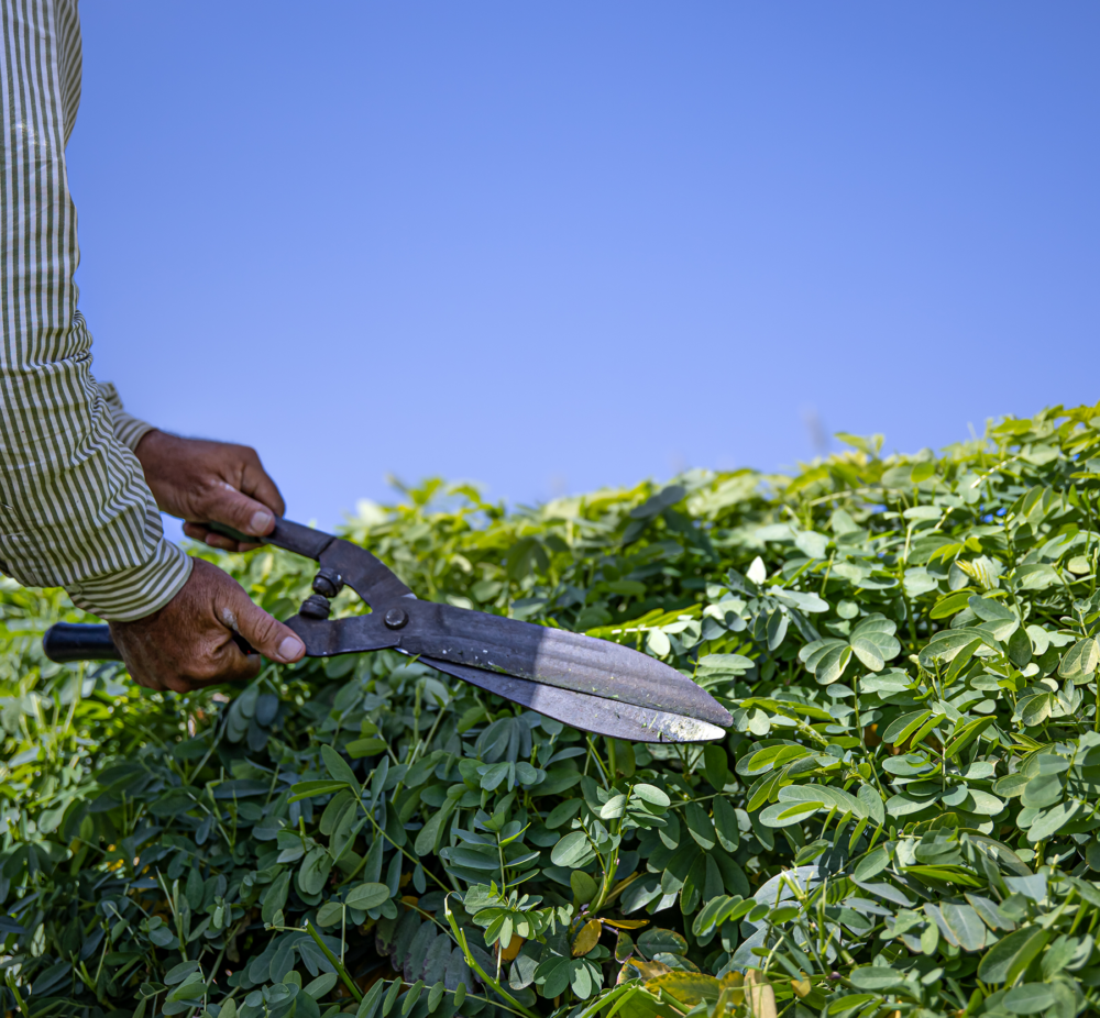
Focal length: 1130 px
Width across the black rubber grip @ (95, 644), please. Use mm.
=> 26 mm
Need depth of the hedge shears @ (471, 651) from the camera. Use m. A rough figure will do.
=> 0.78 m
